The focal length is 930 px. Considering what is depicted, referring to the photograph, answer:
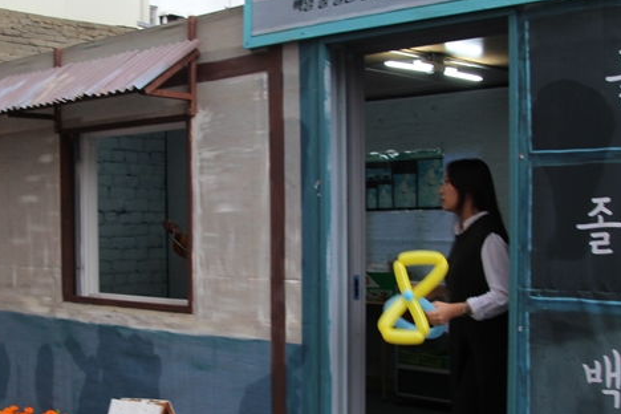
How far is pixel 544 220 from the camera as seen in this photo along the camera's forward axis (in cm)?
415

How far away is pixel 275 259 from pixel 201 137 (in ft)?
3.06

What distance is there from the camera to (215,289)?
17.8 feet

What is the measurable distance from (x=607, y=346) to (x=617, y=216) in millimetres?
540

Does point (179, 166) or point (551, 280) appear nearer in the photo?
point (551, 280)

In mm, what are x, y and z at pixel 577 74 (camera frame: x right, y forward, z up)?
(1119, 4085, 552)

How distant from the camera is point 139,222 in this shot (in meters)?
9.53

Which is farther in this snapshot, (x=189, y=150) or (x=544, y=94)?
(x=189, y=150)

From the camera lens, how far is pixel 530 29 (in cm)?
423

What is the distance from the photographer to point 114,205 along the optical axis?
30.0 feet

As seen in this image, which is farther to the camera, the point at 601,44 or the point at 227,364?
the point at 227,364

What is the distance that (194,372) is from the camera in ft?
18.1

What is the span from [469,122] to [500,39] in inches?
75.6

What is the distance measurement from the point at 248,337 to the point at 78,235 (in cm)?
196

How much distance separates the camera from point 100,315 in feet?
20.3

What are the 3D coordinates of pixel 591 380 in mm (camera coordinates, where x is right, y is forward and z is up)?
(1171, 4002, -729)

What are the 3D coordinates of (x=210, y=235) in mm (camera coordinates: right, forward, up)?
(-594, 5487, -169)

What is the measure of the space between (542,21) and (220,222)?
2.15 metres

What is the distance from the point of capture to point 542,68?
4.19 meters

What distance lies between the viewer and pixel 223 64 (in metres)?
5.44

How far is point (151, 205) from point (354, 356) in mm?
5021

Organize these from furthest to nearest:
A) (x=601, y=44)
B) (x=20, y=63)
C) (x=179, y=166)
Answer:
(x=179, y=166), (x=20, y=63), (x=601, y=44)

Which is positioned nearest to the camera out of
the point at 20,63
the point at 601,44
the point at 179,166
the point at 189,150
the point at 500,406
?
the point at 601,44
